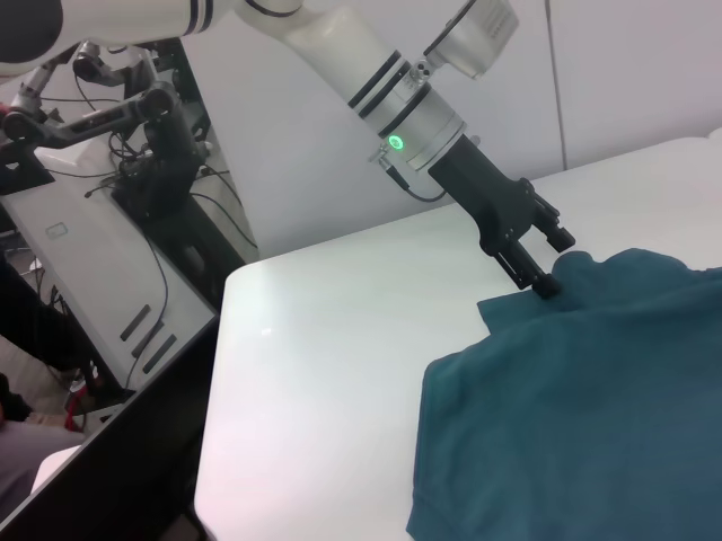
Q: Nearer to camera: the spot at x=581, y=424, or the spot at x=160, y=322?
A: Checking the spot at x=581, y=424 against the spot at x=160, y=322, the one with less depth is the spot at x=581, y=424.
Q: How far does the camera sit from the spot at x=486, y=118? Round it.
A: From the lens, the spot at x=486, y=118 is about 76 cm away.
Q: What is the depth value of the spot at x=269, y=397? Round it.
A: The spot at x=269, y=397 has a depth from the camera of 58 cm.
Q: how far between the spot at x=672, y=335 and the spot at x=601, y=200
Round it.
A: The vector from the spot at x=672, y=335 to the spot at x=601, y=200 has a length of 25 cm.
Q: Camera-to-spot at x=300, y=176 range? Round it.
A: In this image, the depth of the spot at x=300, y=176 is roughly 79 cm.
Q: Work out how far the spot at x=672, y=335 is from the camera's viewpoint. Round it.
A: The distance from the camera to the spot at x=672, y=335 is 51 cm.
